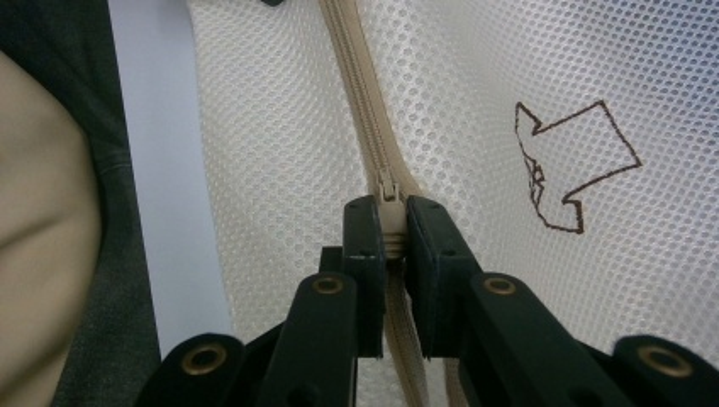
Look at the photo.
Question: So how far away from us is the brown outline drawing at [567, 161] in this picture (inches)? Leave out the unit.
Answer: 6.5

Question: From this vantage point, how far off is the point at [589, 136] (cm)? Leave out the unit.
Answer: 16.4

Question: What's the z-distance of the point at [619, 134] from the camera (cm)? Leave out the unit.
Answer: 16.3

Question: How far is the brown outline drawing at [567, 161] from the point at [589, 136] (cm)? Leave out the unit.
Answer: 1.5

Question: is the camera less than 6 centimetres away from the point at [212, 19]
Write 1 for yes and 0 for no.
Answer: 0

